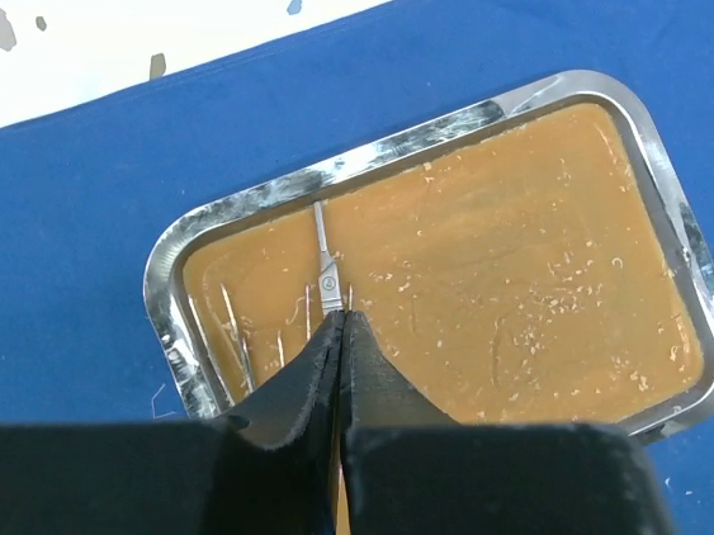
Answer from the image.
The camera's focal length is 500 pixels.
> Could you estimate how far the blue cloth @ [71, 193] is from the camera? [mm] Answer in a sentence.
Seen from the camera, the blue cloth lies at a depth of 225 millimetres.
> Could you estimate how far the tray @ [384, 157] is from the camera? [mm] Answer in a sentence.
Seen from the camera, the tray lies at a depth of 231 millimetres.
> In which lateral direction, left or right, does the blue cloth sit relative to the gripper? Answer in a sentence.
With the gripper as reference, the blue cloth sits to the left.
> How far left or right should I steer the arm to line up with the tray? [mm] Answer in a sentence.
The arm's lateral step to align the jaws with the tray is 14 millimetres to the right.
